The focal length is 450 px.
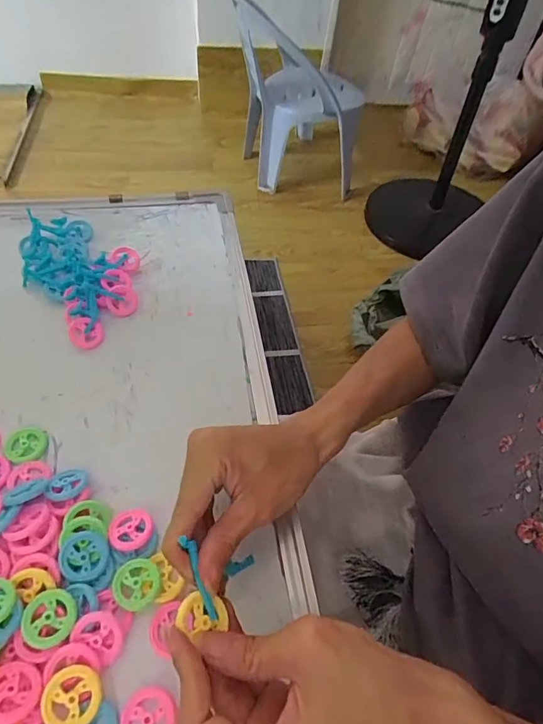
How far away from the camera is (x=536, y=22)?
158.1 cm

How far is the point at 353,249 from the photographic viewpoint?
1.34 metres

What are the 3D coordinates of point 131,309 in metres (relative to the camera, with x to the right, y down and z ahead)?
(-0.138, -0.052, 0.434)

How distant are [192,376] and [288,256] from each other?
37.72 inches

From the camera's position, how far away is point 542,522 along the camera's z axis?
25.7 cm

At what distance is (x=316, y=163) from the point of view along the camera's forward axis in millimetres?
1553

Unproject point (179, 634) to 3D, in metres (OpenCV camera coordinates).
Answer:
(-0.044, 0.132, 0.215)

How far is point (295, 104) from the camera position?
1331 millimetres

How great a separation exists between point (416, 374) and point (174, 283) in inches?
10.13

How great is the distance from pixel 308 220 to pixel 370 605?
46.81 inches

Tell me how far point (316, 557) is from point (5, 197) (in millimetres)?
1458

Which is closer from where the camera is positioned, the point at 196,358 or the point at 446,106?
the point at 196,358

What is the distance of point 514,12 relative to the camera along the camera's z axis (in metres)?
0.98

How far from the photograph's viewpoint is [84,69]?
157.3cm

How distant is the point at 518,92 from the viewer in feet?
4.74

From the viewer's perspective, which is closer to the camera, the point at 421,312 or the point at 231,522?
the point at 231,522

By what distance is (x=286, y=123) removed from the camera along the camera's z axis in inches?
52.92

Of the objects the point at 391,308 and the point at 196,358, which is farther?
the point at 391,308

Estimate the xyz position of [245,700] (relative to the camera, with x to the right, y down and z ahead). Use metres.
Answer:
(-0.013, 0.168, 0.222)

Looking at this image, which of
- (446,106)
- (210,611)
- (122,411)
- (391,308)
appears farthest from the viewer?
(446,106)

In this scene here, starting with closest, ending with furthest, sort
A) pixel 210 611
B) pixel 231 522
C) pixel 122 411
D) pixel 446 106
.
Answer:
pixel 210 611 < pixel 231 522 < pixel 122 411 < pixel 446 106

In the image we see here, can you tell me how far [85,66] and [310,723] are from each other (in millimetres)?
1918

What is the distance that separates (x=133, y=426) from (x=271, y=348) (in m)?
0.74
